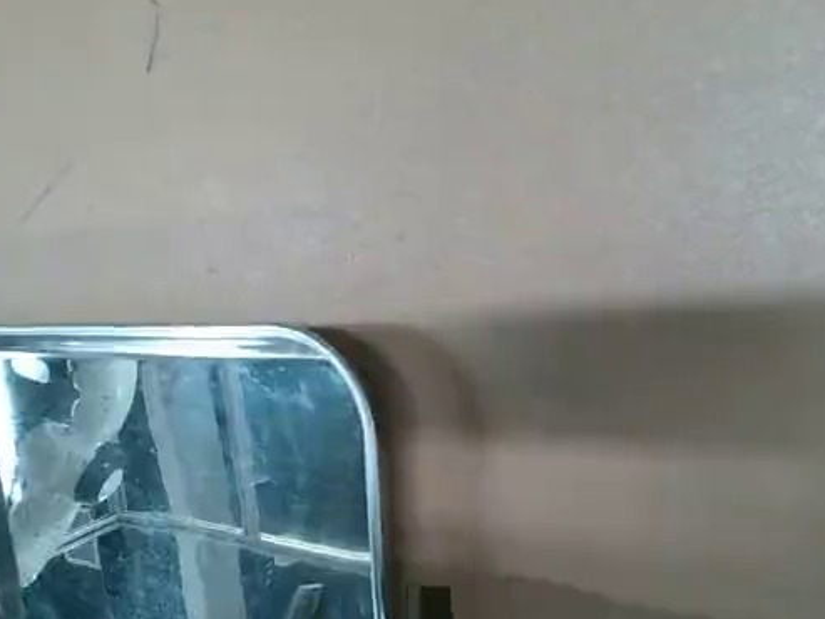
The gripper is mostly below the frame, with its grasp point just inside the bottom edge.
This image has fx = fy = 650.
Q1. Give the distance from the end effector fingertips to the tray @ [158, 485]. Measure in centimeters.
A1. about 10.4 cm

